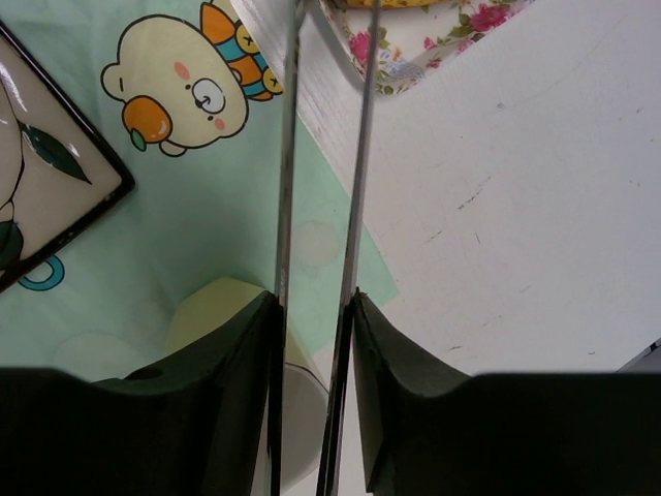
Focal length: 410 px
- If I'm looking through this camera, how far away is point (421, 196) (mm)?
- Somewhere near 284 mm.
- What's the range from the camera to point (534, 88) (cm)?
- It's roughly 28.1 cm from the lens.
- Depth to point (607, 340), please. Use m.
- Close to 0.401 m.
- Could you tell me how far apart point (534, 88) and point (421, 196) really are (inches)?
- 4.3 in or so.
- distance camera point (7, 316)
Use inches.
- About 9.2 in.
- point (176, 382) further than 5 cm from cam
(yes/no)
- yes
